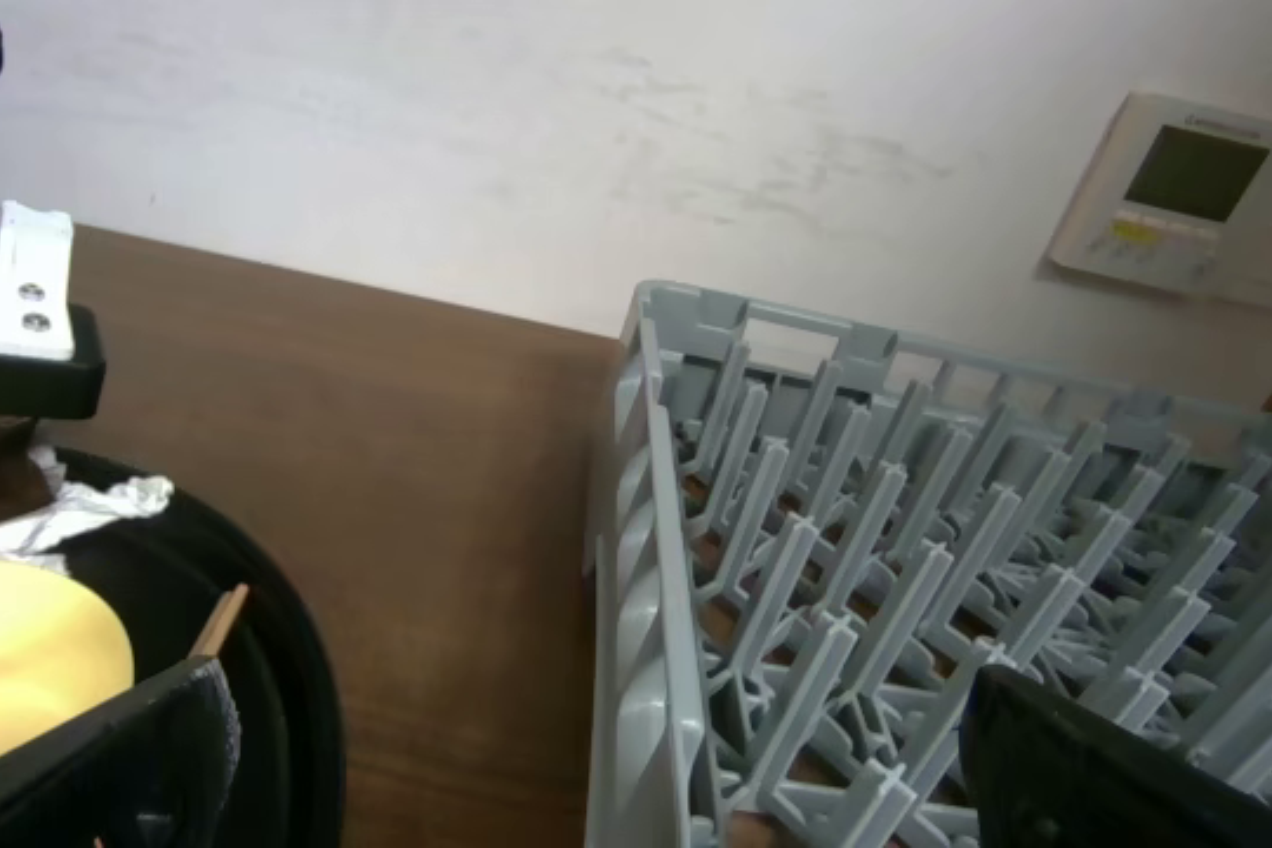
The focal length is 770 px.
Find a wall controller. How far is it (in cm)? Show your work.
Pixel: (1195, 222)
Edges: (1194, 292), (1235, 113)
Apparent size = sqrt((1235 - 1194)^2 + (292 - 113)^2) = 184 px
Real size: about 12.8 cm
Depth = focal length * real size / apparent size = 770 * 12.8 / 184 = 53.6 cm
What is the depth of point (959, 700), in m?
0.258
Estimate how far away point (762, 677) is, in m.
0.309
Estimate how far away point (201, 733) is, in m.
0.087
